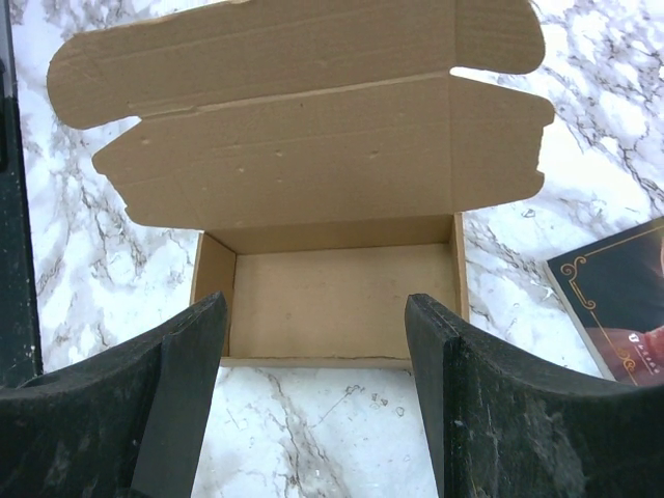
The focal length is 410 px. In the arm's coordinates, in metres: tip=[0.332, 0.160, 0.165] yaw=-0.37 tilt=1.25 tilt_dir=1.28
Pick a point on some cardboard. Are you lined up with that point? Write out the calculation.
Cardboard: at (309, 134)
Where the gripper would land if it went straight down: (372, 351)
Gap right in the picture ≈ -0.014 m
Gap up in the picture ≈ 0.103 m
Picture right, in the arm's axes = (cos(yaw), sin(yaw)) = (cos(-0.37), sin(-0.37)) = (0.932, -0.362)
Picture up, in the arm's axes = (-sin(yaw), cos(yaw)) = (0.362, 0.932)
Move = gap right × picture right + gap up × picture up = -0.014 × (0.932, -0.362) + 0.103 × (0.362, 0.932) = (0.024, 0.101) m
New position = tip + move = (0.332, 0.160) + (0.024, 0.101) = (0.356, 0.261) m
Length of the move = √(0.024² + 0.101²) = 0.104 m
Lined up (within 0.02 m)? 0.104 ≥ 0.02, so no
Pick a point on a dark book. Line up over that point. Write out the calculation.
Dark book: at (607, 282)
Where the gripper would land if it went straight down: (372, 351)
Gap right in the picture ≈ 0.153 m
Gap up in the picture ≈ 0.035 m
Picture right, in the arm's axes = (cos(yaw), sin(yaw)) = (cos(-0.37), sin(-0.37)) = (0.932, -0.362)
Picture up, in the arm's axes = (-sin(yaw), cos(yaw)) = (0.362, 0.932)
Move = gap right × picture right + gap up × picture up = 0.153 × (0.932, -0.362) + 0.035 × (0.362, 0.932) = (0.155, -0.023) m
New position = tip + move = (0.332, 0.160) + (0.155, -0.023) = (0.487, 0.137) m
Length of the move = √(0.155² + (-0.023)²) = 0.157 m
Lined up before the move (within 0.02 m)? 0.157 ≥ 0.02, so no
